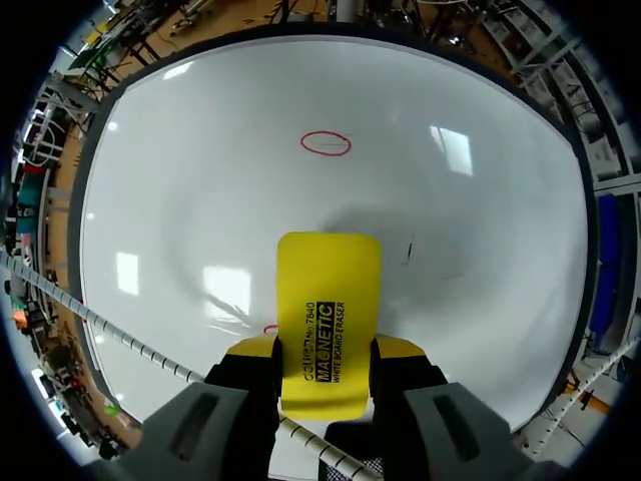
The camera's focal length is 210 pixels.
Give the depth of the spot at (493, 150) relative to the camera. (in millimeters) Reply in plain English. The spot at (493, 150) appears at a camera distance of 152 mm.
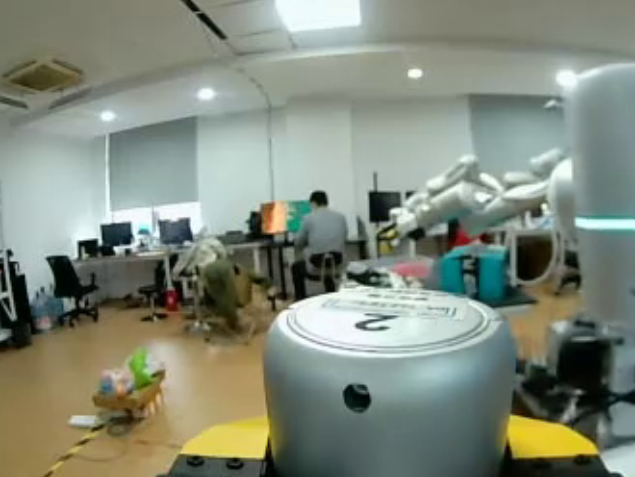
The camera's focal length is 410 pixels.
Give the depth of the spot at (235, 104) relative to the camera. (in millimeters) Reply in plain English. The spot at (235, 104) appears at a camera distance of 4904 mm.
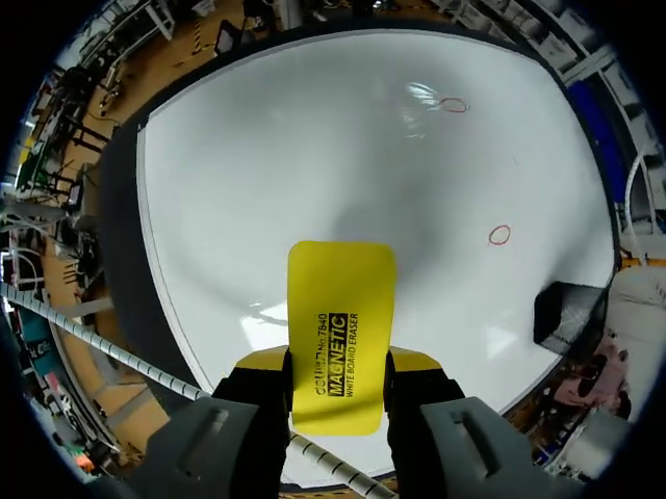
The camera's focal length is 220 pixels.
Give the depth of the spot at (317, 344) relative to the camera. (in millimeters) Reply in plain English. The spot at (317, 344) appears at a camera distance of 88 mm.
